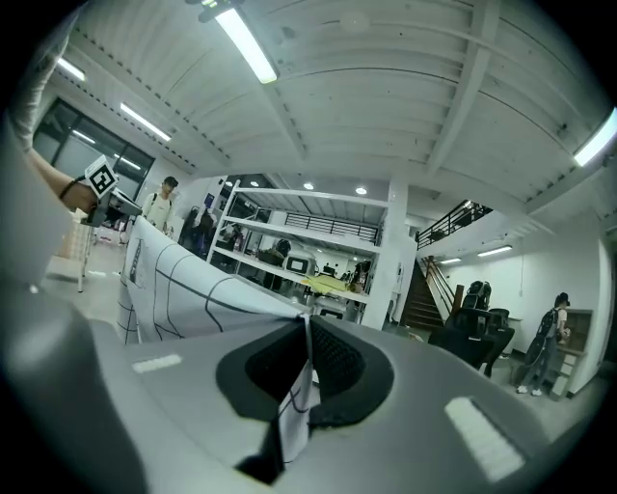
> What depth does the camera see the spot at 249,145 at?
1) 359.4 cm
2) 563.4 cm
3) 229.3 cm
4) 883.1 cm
3
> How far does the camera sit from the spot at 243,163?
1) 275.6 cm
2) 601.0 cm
1
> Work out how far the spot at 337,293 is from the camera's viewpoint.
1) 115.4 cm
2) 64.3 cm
1
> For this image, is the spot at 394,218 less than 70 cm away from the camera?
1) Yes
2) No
2
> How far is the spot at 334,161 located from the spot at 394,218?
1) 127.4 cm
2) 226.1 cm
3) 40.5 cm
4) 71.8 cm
1
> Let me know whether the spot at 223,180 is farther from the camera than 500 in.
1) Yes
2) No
2
